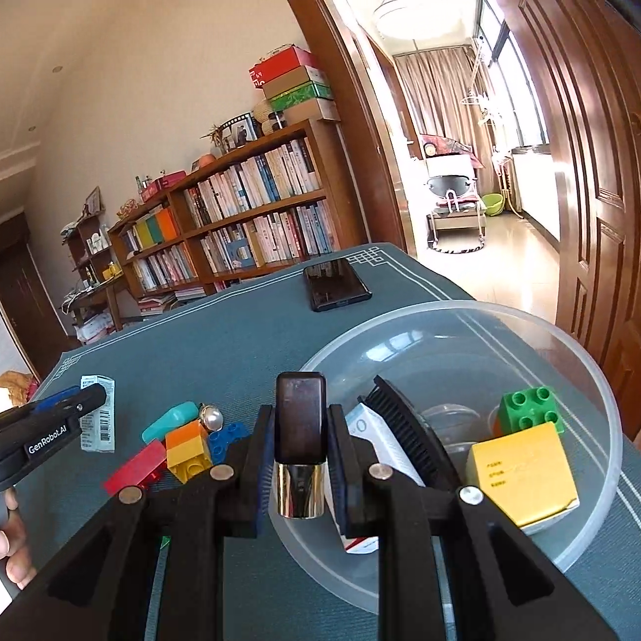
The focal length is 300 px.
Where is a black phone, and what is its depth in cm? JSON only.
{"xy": [333, 281], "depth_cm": 42.8}
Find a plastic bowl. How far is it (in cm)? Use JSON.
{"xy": [453, 357], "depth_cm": 22.5}
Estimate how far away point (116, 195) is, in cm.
176.2
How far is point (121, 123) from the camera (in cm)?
138.4
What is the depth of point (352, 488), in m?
0.073
